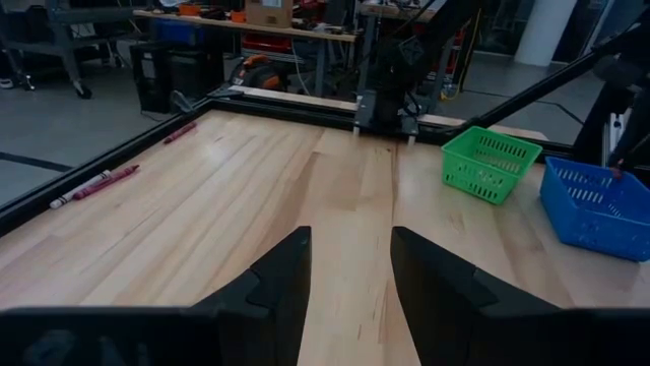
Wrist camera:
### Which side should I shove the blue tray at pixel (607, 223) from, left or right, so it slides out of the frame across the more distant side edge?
right

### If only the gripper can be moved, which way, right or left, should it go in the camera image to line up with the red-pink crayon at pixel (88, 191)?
left

